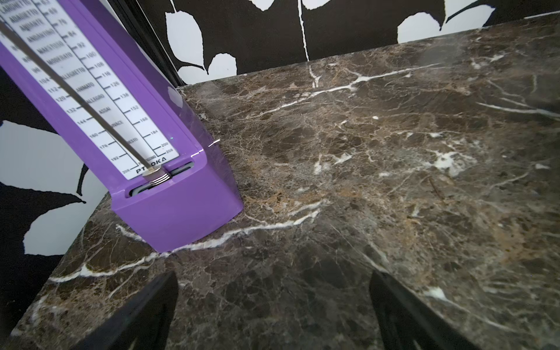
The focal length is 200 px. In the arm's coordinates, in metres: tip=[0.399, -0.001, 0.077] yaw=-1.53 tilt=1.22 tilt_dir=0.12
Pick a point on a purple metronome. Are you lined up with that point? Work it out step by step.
Purple metronome: pixel (73, 59)
Where the gripper would land if lowered vertically: (293, 306)
Error right in the image ≈ -0.096 m
Error up in the image ≈ 0.087 m
Image right, in the arm's axes = (cos(yaw), sin(yaw)) = (cos(-1.53), sin(-1.53)) = (0.041, -0.999)
Image up, in the arm's axes = (-sin(yaw), cos(yaw)) = (0.999, 0.041)
Move = error right * image right + error up * image up = -0.096 * (0.041, -0.999) + 0.087 * (0.999, 0.041) = (0.083, 0.099) m
Target = tip + move = (0.399, -0.001) + (0.083, 0.099) = (0.482, 0.098) m
Distance to move = sqrt(0.083^2 + 0.099^2) = 0.129 m
Lined up (within 0.02 m)? 0.129 >= 0.02, so no
